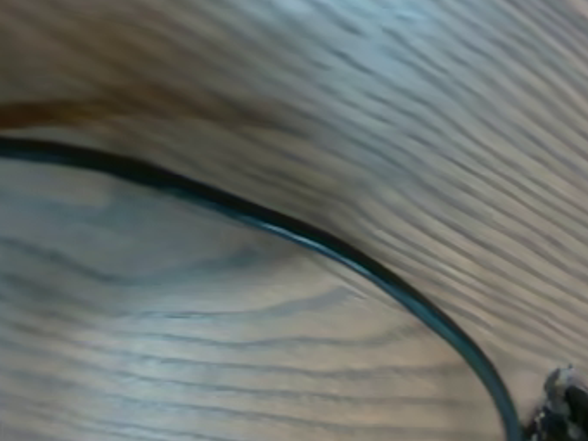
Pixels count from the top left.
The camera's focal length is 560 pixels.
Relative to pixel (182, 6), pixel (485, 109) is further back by 1.0 inches.
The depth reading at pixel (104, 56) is 4.6 inches.
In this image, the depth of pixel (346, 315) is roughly 6.5 inches.
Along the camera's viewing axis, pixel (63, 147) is 4.9 inches out.
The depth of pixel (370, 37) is 5.1 inches.
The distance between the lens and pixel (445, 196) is 6.0 inches.
